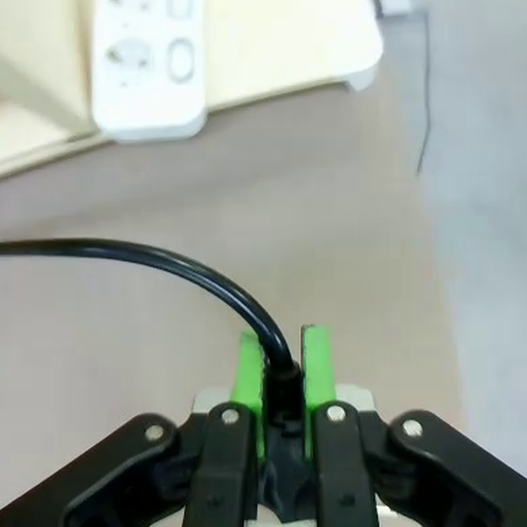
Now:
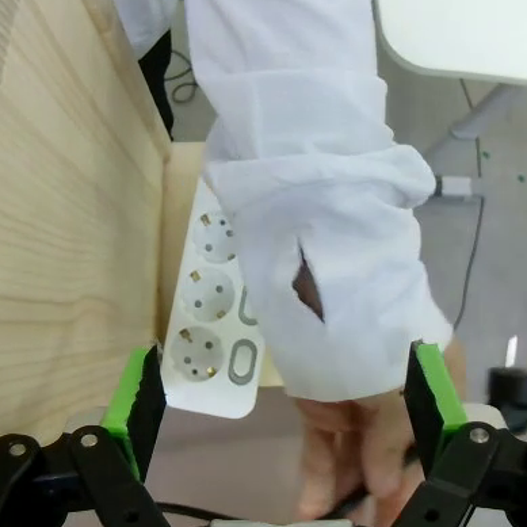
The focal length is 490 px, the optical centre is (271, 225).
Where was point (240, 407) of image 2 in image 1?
[188, 107]
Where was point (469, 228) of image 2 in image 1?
[417, 43]
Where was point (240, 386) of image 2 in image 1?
[182, 84]
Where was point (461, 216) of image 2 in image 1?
[407, 33]
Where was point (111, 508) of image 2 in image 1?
on the gripper
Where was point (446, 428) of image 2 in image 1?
on the gripper
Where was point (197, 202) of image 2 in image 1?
out of view
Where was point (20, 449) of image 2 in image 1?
on the gripper
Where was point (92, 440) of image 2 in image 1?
on the gripper
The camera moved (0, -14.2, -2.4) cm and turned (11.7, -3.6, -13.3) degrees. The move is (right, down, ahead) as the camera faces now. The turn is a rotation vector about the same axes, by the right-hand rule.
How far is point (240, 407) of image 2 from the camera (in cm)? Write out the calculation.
In image 1: (188, 107)
Lens distortion: too large to triangulate
Depth ≈ 32.1 cm
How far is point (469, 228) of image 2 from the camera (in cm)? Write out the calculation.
In image 1: (417, 43)
Lens distortion: too large to triangulate
Depth ≈ 136.9 cm
